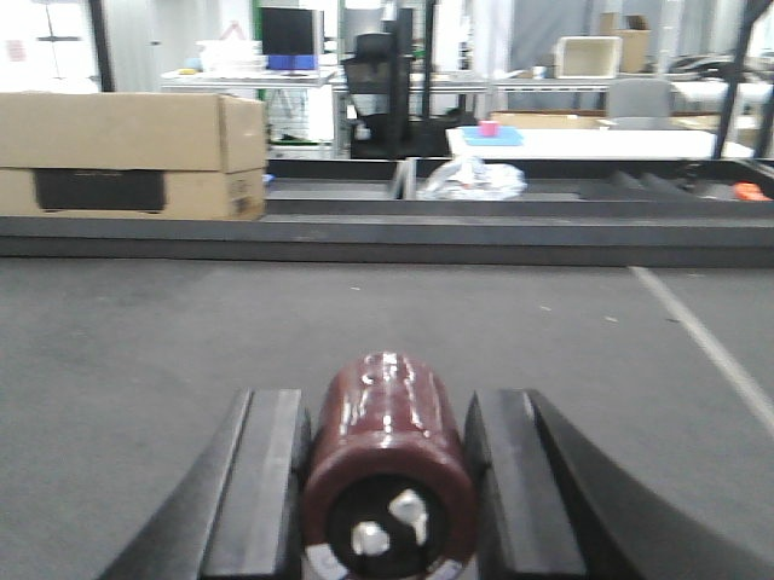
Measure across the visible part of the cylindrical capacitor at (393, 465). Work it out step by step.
Actual size ≈ 2.4 cm
Opposite edges: (310, 465), (467, 465)
Size in the image = 467 − 310 = 157 px
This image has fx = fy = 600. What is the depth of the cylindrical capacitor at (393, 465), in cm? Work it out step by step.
Depth = focal length × actual size / size in the image = 600 × 2.4 / 157 = 9.2 cm
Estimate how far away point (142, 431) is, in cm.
64.2
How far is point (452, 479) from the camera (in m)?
0.090
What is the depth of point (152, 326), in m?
0.855
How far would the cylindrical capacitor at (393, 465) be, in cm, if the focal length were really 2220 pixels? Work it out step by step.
Depth = focal length × actual size / size in the image = 2220 × 2.4 / 157 = 33.9 cm
